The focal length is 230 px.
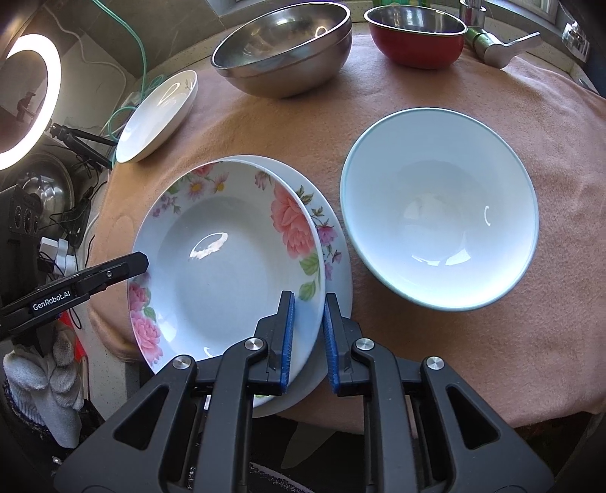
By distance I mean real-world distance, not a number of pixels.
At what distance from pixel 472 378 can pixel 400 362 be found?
0.101m

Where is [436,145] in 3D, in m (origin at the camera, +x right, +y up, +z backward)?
(0.078, 0.055, -0.114)

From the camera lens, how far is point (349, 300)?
0.123 metres

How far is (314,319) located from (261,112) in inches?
8.04

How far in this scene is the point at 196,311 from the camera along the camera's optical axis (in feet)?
0.542

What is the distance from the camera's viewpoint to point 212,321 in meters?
0.159

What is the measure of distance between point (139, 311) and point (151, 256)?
51 mm

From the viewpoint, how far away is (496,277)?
0.081 metres

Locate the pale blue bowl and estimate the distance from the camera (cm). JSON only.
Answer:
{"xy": [439, 209], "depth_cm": 12.0}

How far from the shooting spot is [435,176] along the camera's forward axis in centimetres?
12.1

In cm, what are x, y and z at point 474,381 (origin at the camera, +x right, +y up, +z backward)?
(11.7, -9.8, -10.6)

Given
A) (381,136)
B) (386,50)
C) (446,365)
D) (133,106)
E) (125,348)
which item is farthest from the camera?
(133,106)

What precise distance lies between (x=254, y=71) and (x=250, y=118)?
0.069m

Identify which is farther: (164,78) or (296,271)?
(164,78)

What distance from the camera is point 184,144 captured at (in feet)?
0.786

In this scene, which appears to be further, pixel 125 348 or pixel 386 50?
pixel 125 348

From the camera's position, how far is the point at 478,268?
0.309 feet

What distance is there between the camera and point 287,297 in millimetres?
114
